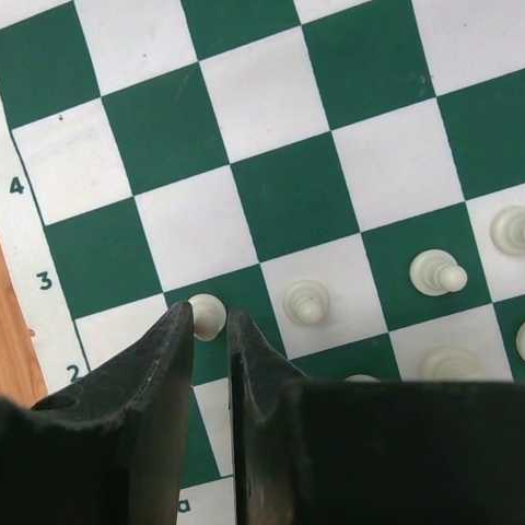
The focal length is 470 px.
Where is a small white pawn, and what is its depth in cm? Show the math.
Location: (435, 273)
Endpoints: (410, 278), (459, 266)
Apparent size = √((459 - 410)² + (278 - 266)²) = 50 px
Actual size ≈ 1.7 cm
Distance = focal length × actual size / apparent size = 470 × 1.7 / 50 = 16.0 cm
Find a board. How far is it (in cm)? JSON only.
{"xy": [230, 148], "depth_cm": 16.7}
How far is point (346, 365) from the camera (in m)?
0.170
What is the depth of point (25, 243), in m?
0.178
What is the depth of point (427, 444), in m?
0.031
